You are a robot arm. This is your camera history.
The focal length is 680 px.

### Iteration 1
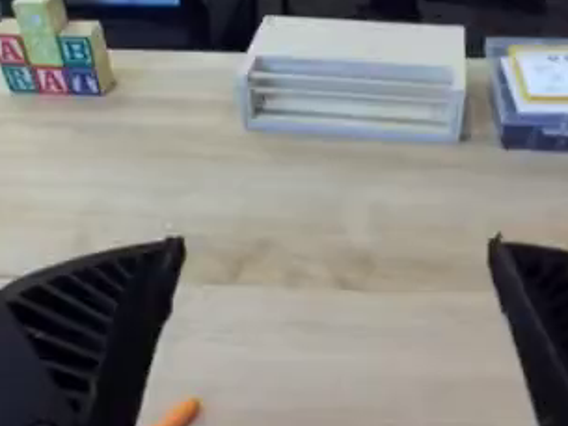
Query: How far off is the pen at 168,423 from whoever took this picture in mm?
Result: 367 millimeters

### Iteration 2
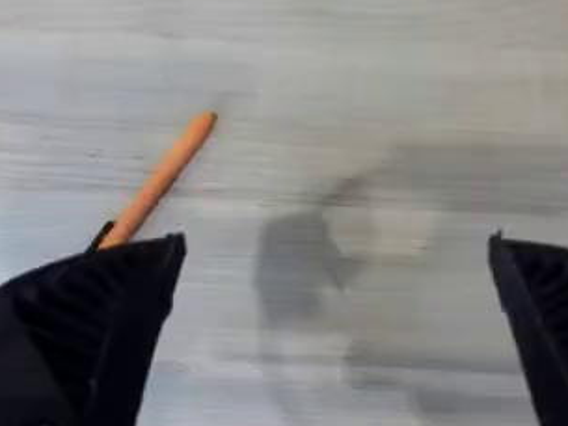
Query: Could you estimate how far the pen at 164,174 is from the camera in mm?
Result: 381 millimeters
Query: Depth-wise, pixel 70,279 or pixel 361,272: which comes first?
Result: pixel 70,279
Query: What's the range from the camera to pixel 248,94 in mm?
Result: 384 millimeters
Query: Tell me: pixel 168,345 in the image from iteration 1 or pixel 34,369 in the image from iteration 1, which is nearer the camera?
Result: pixel 34,369 in the image from iteration 1
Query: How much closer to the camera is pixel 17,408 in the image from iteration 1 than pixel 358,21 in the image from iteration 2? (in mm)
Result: 260 millimeters

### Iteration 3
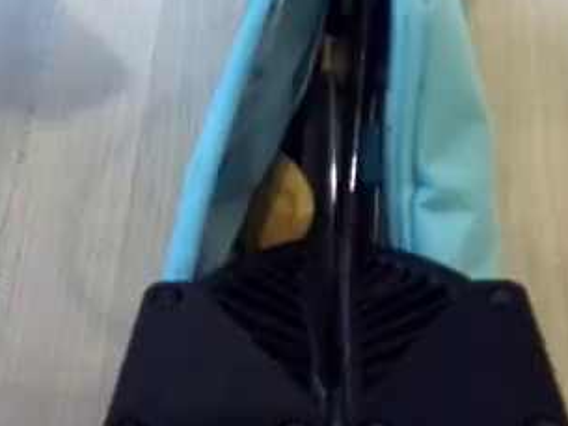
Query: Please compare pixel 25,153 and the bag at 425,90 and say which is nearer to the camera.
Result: the bag at 425,90

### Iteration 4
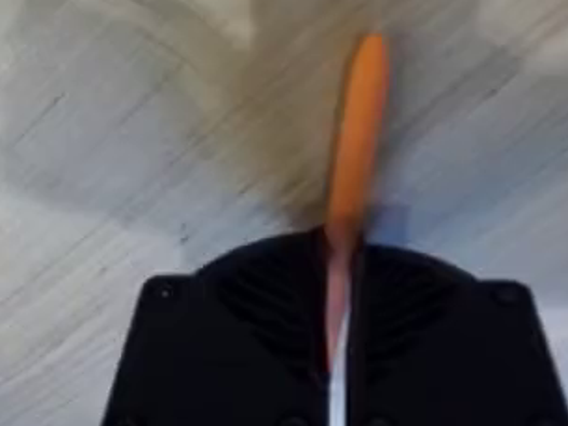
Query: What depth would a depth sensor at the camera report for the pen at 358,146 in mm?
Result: 189 millimeters

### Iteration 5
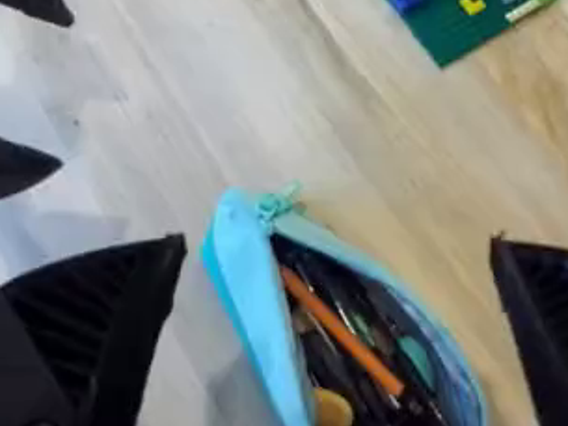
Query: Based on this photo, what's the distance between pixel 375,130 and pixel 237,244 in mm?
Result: 154 millimeters
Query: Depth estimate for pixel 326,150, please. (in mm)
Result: 527 millimeters
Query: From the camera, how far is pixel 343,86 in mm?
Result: 541 millimeters
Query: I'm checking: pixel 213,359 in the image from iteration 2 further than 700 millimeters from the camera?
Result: no

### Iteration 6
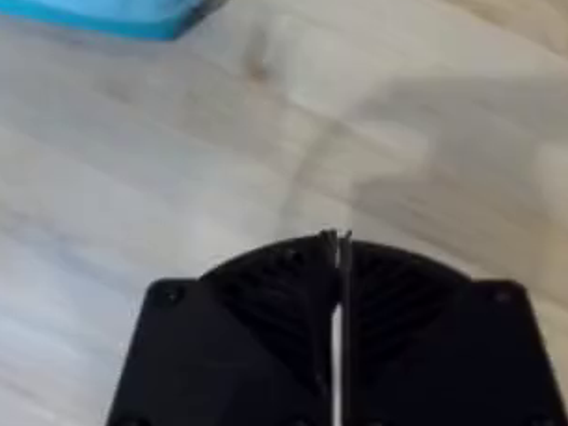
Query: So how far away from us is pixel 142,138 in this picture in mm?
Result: 426 millimeters
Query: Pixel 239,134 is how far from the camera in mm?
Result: 418 millimeters
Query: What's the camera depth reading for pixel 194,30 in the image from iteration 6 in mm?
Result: 412 millimeters
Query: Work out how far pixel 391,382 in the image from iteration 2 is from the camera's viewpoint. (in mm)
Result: 378 millimeters
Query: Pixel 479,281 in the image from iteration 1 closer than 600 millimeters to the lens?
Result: yes
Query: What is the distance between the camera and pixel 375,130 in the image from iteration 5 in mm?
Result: 530 millimeters
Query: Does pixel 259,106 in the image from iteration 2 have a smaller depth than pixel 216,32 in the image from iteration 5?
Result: yes
